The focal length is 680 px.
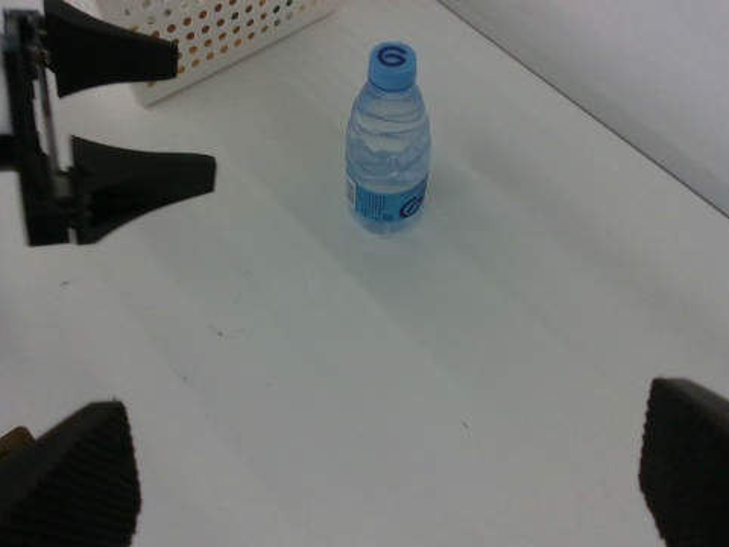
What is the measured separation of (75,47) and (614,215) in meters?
0.44

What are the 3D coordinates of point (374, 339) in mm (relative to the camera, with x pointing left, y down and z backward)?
(-7, 50, -522)

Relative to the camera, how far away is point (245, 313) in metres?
0.53

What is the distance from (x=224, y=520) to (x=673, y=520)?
0.39 metres

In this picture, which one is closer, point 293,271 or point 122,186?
point 122,186

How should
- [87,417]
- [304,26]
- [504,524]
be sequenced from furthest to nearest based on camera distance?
[304,26] → [504,524] → [87,417]

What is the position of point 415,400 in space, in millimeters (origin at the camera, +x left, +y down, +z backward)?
(-37, 92, -498)

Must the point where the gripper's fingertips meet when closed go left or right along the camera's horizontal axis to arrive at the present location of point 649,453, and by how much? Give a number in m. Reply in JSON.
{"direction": "right", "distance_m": 0.043}

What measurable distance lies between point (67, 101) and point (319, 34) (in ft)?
0.83

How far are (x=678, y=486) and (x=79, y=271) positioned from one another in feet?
1.69

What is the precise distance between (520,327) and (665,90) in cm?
27.8

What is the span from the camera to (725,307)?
1.814 ft

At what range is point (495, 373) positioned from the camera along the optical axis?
51.2 centimetres

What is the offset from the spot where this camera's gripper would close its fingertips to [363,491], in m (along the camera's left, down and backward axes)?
(0.006, 0.114, -0.342)

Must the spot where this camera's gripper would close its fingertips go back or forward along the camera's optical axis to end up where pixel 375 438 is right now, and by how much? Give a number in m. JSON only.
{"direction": "forward", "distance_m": 0.362}

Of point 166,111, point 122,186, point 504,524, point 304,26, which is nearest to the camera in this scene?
point 122,186

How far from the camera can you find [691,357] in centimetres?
52.8

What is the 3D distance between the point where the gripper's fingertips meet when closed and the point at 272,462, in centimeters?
37.0

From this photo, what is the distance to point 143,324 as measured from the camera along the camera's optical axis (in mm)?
520

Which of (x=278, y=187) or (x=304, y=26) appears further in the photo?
(x=304, y=26)

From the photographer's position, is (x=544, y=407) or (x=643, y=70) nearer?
(x=544, y=407)

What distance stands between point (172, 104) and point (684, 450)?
609 mm

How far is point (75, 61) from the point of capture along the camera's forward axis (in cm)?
37.4

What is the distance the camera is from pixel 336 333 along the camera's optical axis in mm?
523

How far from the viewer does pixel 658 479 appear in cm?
11.3

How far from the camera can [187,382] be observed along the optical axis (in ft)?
1.63

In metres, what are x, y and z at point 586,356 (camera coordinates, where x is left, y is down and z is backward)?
(-0.169, 0.063, -0.524)
